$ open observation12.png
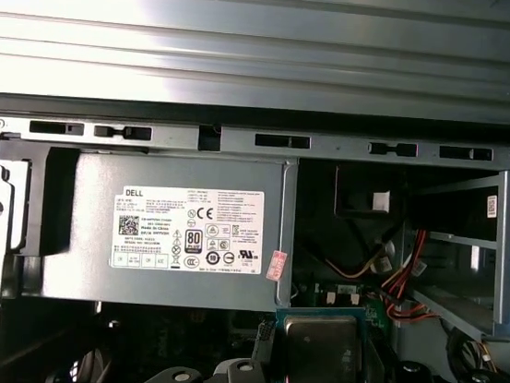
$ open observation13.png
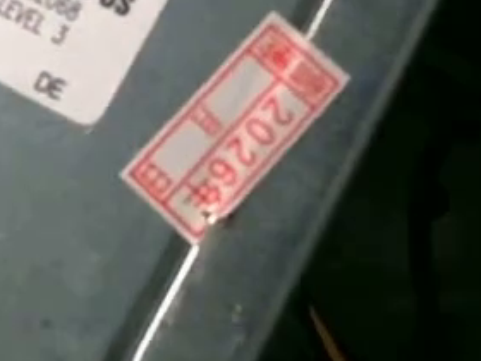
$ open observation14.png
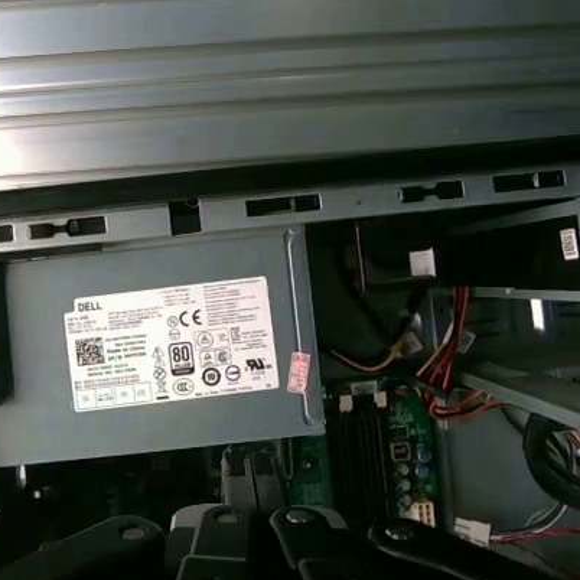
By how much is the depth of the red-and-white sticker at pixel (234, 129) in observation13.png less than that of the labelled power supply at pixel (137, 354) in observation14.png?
17.1 centimeters.

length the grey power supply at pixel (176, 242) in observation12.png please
11.3 centimeters.

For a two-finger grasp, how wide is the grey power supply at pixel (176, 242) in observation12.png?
7.6 centimeters.

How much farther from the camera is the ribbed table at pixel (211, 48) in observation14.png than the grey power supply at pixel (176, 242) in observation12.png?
19.0 centimeters.

